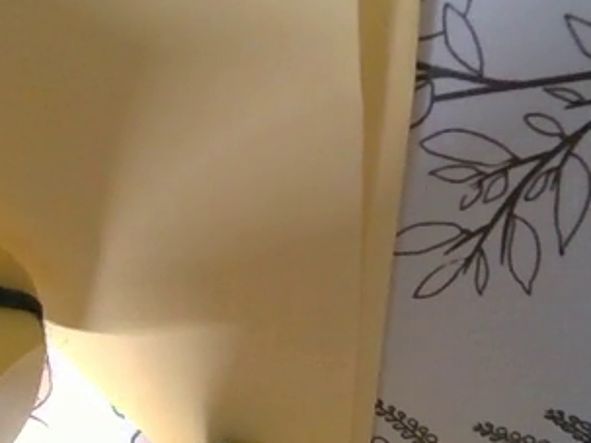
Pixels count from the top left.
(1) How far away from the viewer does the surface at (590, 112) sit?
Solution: 64 millimetres
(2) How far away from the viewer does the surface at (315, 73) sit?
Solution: 69 millimetres
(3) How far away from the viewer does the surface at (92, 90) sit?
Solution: 76 millimetres
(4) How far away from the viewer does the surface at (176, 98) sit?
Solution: 74 millimetres
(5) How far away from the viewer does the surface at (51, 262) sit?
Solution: 88 millimetres
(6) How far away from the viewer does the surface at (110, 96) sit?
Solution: 76 millimetres
